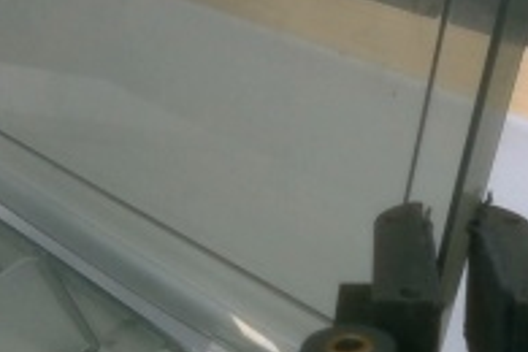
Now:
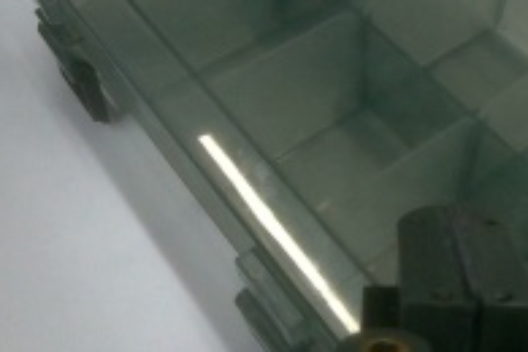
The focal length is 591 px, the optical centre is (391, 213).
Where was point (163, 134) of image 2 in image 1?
out of view
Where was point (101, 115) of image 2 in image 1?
out of view
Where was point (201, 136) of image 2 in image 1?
out of view
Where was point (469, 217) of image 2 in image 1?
moved
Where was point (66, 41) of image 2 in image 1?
out of view
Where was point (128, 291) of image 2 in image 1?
out of view
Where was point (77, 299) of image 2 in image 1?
out of view
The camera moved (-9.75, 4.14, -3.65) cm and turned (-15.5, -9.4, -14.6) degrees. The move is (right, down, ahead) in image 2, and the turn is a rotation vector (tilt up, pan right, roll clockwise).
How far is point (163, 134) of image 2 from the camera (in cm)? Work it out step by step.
In image 1: out of view, so can't triangulate
Estimated depth ≈ 14.4 cm
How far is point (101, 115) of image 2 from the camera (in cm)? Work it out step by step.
In image 1: out of view, so can't triangulate
Estimated depth ≈ 19.0 cm
